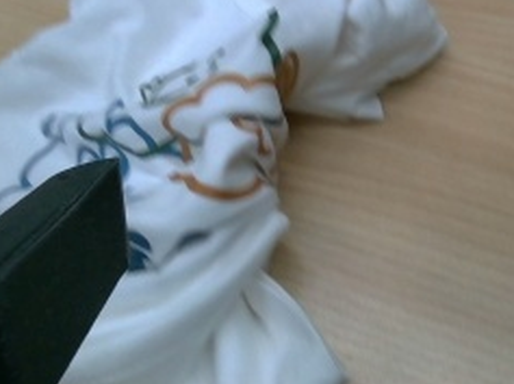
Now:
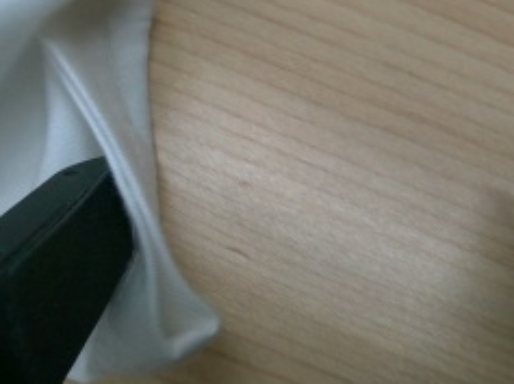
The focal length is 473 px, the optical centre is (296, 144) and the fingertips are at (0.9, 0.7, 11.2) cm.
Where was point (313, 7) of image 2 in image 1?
[379, 238]
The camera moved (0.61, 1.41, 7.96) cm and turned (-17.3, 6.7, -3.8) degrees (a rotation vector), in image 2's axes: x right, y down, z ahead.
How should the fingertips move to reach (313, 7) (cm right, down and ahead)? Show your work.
Same point in image 1: (379, 238)
Lens distortion: small
With the camera's turn undone = (379, 238) rotated by (17.3, -6.7, 3.8) degrees = (320, 97)
Shift in y = 97 - 7 = 90 px
Pixels from centre = 97 - 144 = -47 px
Depth = (focal length * move down - pixels from centre * move ahead) / shift = (473 * 1.41 - (-47) * 7.96) / 90 = (666.93 - (-374.12)) / 90 = 1041.05 / 90 = 11.6 cm
Right of the camera = (x - centre x) * depth / focal length = (313 - 296) * 11.6 / 473 = 0.4 cm
Down from the camera = (y - centre y) * depth / focal length = (7 - 144) * 11.6 / 473 = -3.4 cm
From the fingertips = (right, down, depth) - fingertips = (0.4, -3.4, 11.6) - (0.9, 0.7, 11.2) = (-0.5, -4.1, 0.4) cm
Between the fingers? no
